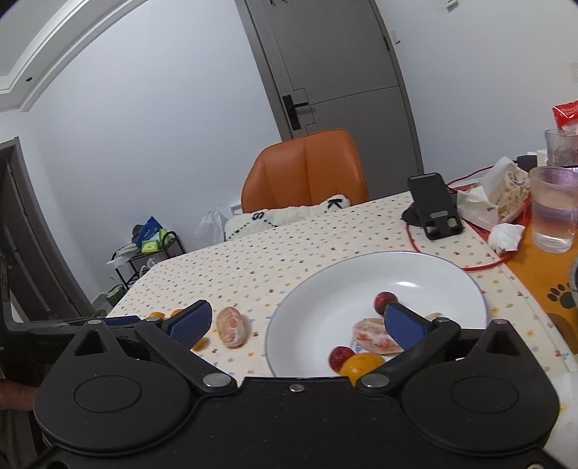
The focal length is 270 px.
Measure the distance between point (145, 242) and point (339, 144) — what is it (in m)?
1.677

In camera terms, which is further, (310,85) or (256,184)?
(310,85)

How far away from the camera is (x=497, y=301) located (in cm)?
21.9

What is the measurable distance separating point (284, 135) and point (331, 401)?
176.6 cm

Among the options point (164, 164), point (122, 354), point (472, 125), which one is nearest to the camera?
point (122, 354)

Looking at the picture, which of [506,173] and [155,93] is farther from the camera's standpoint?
[155,93]

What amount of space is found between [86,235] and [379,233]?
2.688 metres

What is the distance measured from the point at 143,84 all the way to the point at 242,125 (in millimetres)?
859

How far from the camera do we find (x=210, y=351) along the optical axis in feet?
0.988

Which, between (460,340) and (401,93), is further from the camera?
(401,93)

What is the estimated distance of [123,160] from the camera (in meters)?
1.737

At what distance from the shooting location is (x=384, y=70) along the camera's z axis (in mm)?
1448

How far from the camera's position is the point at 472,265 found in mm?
284

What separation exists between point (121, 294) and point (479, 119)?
8.728ft

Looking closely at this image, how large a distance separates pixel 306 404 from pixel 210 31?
79.90 inches

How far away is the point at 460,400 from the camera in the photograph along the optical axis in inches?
1.69

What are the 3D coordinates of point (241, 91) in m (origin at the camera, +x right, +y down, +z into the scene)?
(-0.366, -0.960, 1.555)

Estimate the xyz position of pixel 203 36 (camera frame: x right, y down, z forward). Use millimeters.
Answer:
(-635, -1372, 1371)

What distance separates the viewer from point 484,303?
0.187 m

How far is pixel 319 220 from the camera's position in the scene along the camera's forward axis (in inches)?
22.59

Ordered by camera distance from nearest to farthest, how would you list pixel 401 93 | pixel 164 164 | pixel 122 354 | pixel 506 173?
1. pixel 122 354
2. pixel 506 173
3. pixel 401 93
4. pixel 164 164

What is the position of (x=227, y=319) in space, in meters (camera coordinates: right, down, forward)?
(-0.088, 0.102, 0.321)

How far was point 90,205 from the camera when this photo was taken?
1.895 metres
